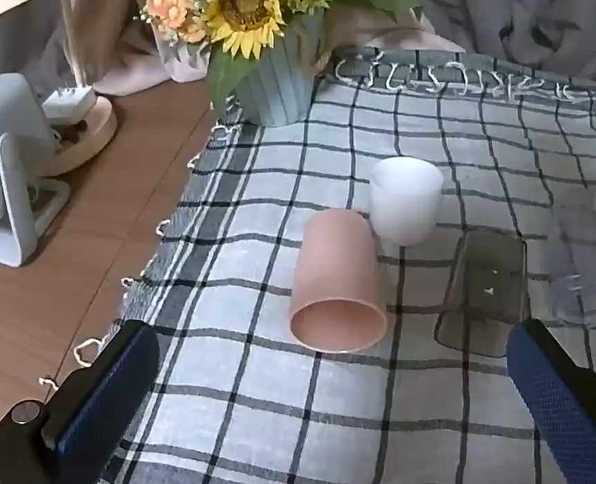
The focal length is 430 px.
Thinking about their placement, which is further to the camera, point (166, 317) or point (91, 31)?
point (91, 31)

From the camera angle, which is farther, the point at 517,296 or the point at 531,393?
the point at 517,296

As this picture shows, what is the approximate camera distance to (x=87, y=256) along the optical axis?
0.438 m

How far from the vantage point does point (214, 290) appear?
1.285ft

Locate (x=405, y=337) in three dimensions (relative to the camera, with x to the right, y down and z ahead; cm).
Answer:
(8.9, 8.1, 34.2)

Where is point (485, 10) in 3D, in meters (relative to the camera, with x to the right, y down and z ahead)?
(0.265, -0.327, 0.495)

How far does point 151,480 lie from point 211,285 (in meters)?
0.189

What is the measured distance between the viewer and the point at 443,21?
596 mm

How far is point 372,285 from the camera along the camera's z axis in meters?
0.314

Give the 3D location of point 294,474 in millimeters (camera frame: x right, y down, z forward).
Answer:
(-5, 170, 276)

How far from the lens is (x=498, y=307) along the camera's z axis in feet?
1.145

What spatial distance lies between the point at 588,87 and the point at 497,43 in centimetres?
17.5

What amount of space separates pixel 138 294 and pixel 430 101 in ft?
1.535

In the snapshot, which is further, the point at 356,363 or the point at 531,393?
the point at 356,363

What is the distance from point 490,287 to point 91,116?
1.936 feet

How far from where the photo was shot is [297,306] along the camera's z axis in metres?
0.303

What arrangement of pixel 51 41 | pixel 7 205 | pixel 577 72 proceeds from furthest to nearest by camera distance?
pixel 51 41
pixel 577 72
pixel 7 205

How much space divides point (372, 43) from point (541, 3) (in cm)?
27.4

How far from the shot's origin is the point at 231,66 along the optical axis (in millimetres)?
411

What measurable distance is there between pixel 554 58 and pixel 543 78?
0.038 meters

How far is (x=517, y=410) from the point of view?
284mm

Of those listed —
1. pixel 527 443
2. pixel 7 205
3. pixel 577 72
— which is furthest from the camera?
pixel 577 72

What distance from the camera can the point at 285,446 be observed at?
0.958 ft
